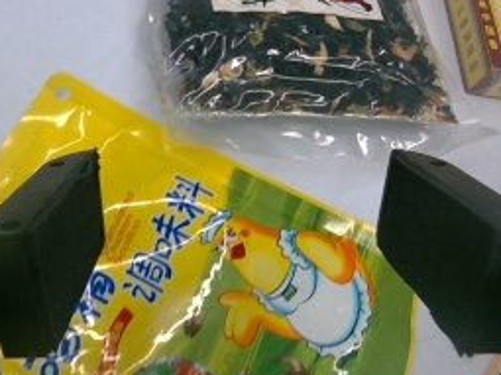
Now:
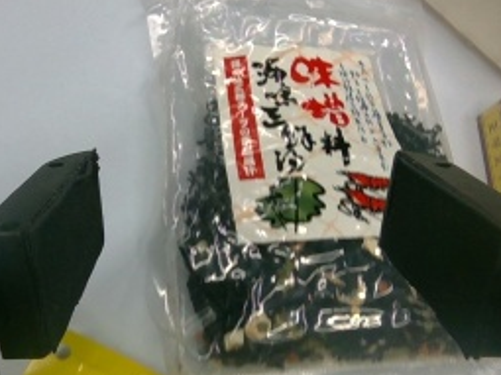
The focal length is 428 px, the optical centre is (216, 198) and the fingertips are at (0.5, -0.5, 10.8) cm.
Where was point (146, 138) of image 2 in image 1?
out of view
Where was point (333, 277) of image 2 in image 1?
[298, 39]
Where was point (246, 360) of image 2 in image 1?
[223, 106]
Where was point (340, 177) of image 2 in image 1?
out of view
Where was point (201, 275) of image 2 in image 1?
[181, 35]
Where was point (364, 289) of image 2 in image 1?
[326, 51]
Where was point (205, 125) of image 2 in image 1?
out of view
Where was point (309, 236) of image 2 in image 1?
[276, 9]
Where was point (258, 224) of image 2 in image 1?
[231, 2]
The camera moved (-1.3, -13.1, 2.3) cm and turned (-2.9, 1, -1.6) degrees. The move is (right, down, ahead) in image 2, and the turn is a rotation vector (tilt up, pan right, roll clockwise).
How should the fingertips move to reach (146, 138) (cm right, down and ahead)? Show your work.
In image 1: out of view, so can't triangulate
Estimated depth ≈ 23.6 cm
Right of the camera = (x - centre x) · depth / focal length = (146 - 216) · 23.6 / 428 = -3.9 cm
Down from the camera = (y - centre y) · depth / focal length = (138 - 198) · 23.6 / 428 = -3.3 cm
Offset = (right, down, depth) - fingertips = (-3.9, -3.3, 23.6) - (0.5, -0.5, 10.8) = (-4.4, -2.8, 12.8) cm
Between the fingers? no
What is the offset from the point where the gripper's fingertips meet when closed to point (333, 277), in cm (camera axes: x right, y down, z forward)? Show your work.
In image 1: (298, 39)
Lens distortion: small
With the camera's turn undone = (298, 39) rotated by (2.9, -1, 1.6) degrees = (297, 17)
Disparity in y = 17 - 277 = -260 px
Pixels from centre = 17 - 198 = -181 px
Depth = (focal length · move down - pixels from centre · move ahead) / disparity = (428 · (-13.1) - (-181) · 2.3) / (-260) = (-5606.8 - (-416.3)) / (-260) = -5190.5 / (-260) = 20.0 cm
Right of the camera = (x - centre x) · depth / focal length = (333 - 216) · 20.0 / 428 = 5.5 cm
Down from the camera = (y - centre y) · depth / focal length = (277 - 198) · 20.0 / 428 = 3.7 cm
Offset = (right, down, depth) - fingertips = (5.5, 3.7, 20.0) - (0.5, -0.5, 10.8) = (5.0, 4.2, 9.2) cm
Between the fingers? no
